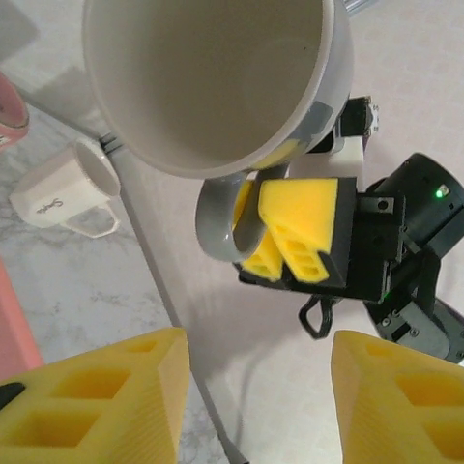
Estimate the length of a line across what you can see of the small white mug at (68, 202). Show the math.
Physical size: about 12.1 cm
Edges: (36, 226), (114, 170)
Size in pixels = sqrt((114 - 36)^2 + (226 - 170)^2) = 96 px
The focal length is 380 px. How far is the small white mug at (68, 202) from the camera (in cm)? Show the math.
Distance from the camera = focal length * physical size / size in pixels = 380 * 12.1 / 96 = 47.9 cm
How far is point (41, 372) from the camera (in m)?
0.068
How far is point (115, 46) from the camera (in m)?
0.121
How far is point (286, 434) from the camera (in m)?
0.713
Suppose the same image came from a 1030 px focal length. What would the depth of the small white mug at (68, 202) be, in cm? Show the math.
Distance from the camera = focal length * physical size / size in pixels = 1030 * 12.1 / 96 = 129.8 cm
